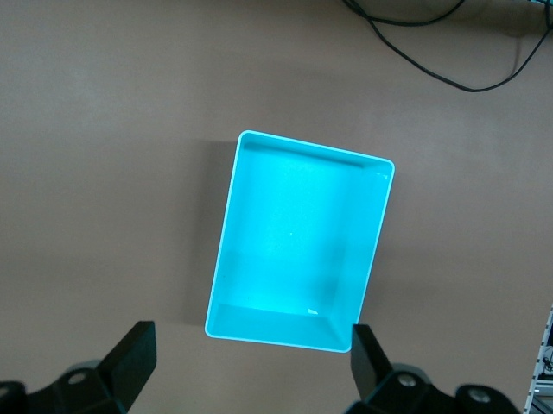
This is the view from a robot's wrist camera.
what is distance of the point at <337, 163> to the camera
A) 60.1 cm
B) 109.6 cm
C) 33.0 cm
A) 60.1 cm
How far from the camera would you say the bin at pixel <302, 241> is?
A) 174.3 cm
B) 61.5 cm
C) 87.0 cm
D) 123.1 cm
B) 61.5 cm
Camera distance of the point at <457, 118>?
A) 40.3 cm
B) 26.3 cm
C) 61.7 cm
C) 61.7 cm
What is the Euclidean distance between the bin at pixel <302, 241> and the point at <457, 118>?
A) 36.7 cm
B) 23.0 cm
A) 36.7 cm
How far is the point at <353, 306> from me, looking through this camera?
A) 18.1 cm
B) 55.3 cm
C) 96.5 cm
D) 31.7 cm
B) 55.3 cm
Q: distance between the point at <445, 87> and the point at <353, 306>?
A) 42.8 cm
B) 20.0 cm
A) 42.8 cm
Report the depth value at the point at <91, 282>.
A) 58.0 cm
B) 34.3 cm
A) 58.0 cm
